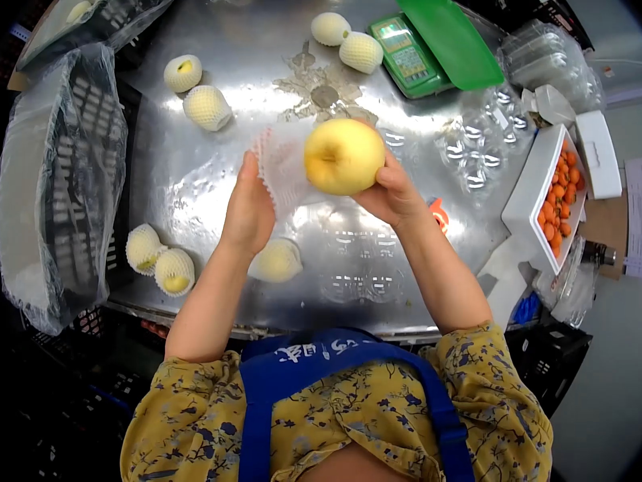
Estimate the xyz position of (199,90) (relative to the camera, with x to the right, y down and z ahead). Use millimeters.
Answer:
(-241, -296, 379)

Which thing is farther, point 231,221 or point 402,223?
point 402,223

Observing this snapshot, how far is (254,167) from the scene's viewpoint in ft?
0.729

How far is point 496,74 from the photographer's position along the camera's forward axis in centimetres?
40.2

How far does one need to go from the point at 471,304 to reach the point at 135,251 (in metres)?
0.594

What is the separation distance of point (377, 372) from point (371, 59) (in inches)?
21.94

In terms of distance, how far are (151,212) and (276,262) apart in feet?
1.080

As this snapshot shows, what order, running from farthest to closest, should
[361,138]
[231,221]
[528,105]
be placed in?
[528,105] > [231,221] > [361,138]

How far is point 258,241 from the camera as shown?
0.284m

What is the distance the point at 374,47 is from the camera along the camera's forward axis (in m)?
0.398

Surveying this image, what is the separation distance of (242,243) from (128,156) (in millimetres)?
473

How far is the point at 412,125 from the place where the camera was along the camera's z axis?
509 millimetres

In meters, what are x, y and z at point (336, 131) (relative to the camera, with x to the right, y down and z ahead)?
(0.013, -0.096, 0.203)

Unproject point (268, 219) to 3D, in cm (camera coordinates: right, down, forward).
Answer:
(-6.2, -2.6, 28.6)

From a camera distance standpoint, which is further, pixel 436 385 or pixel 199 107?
pixel 199 107

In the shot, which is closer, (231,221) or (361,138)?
(361,138)

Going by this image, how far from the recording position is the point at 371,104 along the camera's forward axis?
49.0 centimetres

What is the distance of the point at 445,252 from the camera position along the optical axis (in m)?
0.285

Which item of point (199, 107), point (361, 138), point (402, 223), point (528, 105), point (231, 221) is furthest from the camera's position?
point (528, 105)

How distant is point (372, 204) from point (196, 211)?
0.387 meters

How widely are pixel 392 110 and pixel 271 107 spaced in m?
0.273

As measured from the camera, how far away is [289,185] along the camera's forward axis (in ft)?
1.037

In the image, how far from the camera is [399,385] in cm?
22.2
